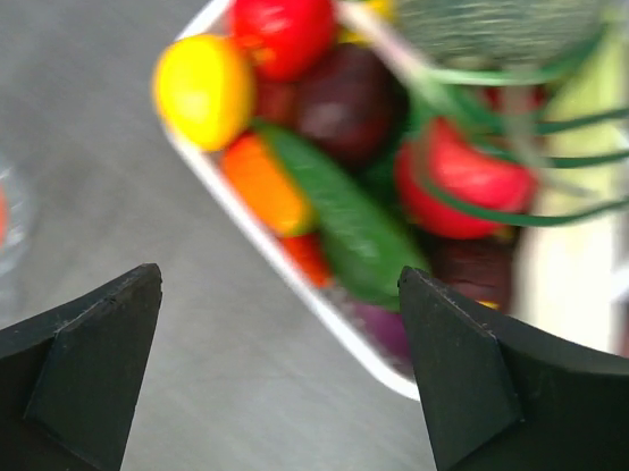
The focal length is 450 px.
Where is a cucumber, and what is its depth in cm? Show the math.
Position in the image: (376, 241)
Edge pixels: (319, 219), (355, 182)
Size in the image = √((355 − 319)² + (219 − 182)²) = 52 px
Real size ≈ 3.0 cm
Distance from the camera = focal length × real size / size in the image = 450 × 3.0 / 52 = 26.0 cm
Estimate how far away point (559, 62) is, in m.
0.248
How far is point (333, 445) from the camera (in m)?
0.387
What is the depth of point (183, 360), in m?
0.409
